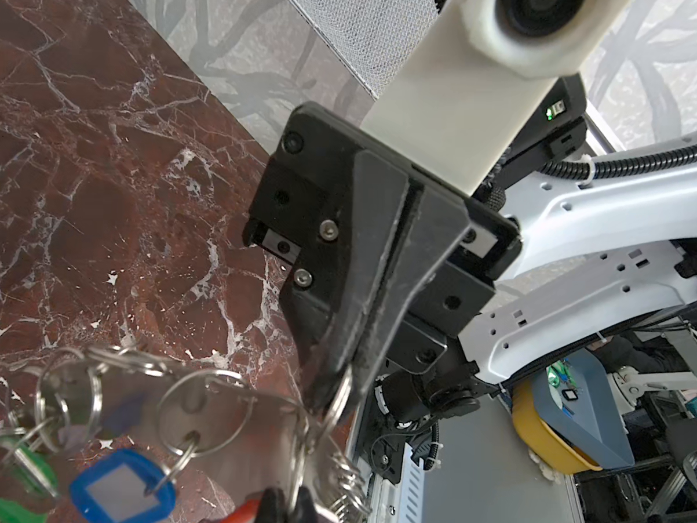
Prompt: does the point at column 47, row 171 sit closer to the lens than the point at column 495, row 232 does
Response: No

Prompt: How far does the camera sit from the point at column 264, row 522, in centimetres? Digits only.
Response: 7.5

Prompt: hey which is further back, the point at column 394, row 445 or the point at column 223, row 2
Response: point at column 223, row 2

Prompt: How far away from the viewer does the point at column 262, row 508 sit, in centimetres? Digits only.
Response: 7.9

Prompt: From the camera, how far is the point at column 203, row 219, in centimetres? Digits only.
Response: 47.8

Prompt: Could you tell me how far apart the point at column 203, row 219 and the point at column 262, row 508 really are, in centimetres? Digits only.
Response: 44.4

